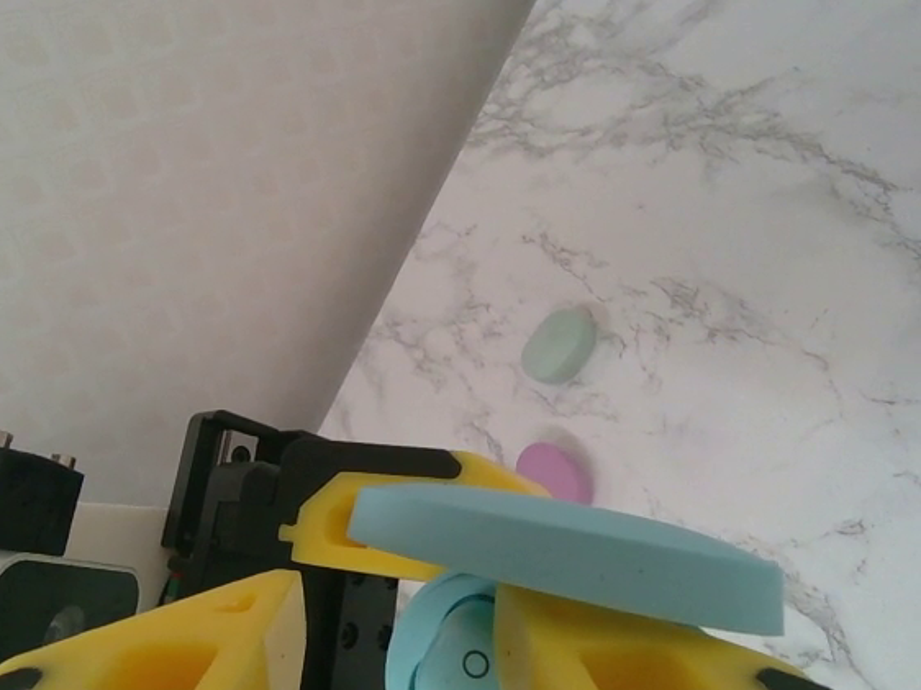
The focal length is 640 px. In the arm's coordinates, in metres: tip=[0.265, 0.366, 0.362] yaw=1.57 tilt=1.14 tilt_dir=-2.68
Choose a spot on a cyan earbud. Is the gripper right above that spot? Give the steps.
Cyan earbud: at (456, 679)
Going straight down, the gripper lands at: (487, 605)
Error right in the image ≈ -0.010 m
Error up in the image ≈ -0.011 m
Image right, in the arm's axes = (cos(yaw), sin(yaw)) = (cos(1.57), sin(1.57)) = (0.001, 1.000)
Image up, in the arm's axes = (-sin(yaw), cos(yaw)) = (-1.000, 0.001)
Move = error right × image right + error up × image up = -0.010 × (0.001, 1.000) + (-0.011) × (-1.000, 0.001) = (0.011, -0.010) m
Target = tip + move = (0.265, 0.366) + (0.011, -0.010) = (0.276, 0.356) m
Length of the move = √(0.011² + (-0.010)²) = 0.015 m
Lined up (within 0.02 m)? 0.015 < 0.02, so yes
